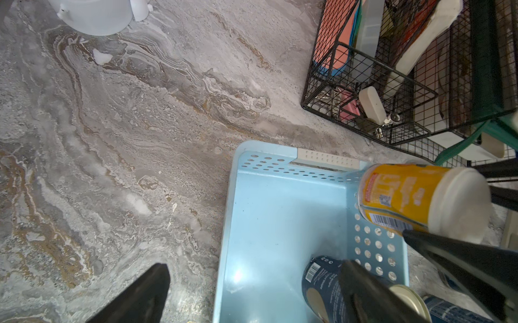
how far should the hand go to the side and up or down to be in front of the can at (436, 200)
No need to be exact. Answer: 13 centimetres right and 1 centimetre up.
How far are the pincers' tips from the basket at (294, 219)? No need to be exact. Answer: 18 centimetres.
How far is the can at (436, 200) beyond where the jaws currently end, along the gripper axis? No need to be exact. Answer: 4 centimetres.
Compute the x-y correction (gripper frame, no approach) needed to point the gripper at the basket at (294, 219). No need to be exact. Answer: You'd move 6 centimetres right and 9 centimetres down.
